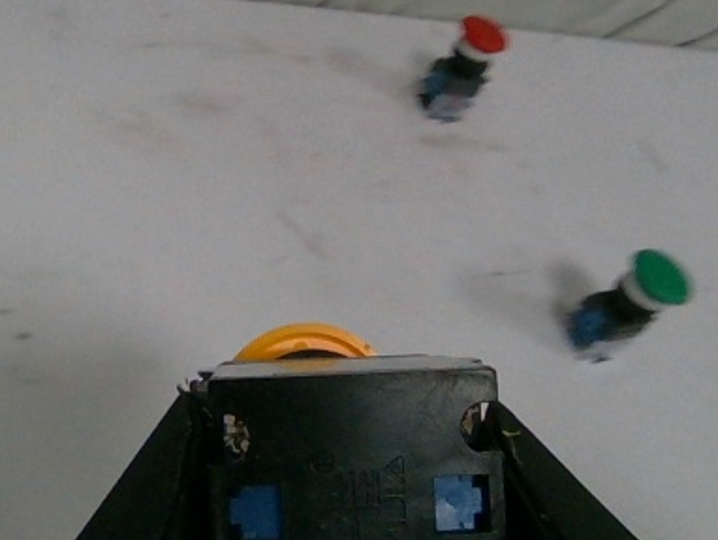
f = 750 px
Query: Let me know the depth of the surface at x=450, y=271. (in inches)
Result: 20 in.
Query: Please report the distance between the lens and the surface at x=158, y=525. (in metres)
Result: 0.07 m.
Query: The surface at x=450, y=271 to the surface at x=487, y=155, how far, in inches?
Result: 5 in.
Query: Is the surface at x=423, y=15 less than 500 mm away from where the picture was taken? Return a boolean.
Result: False
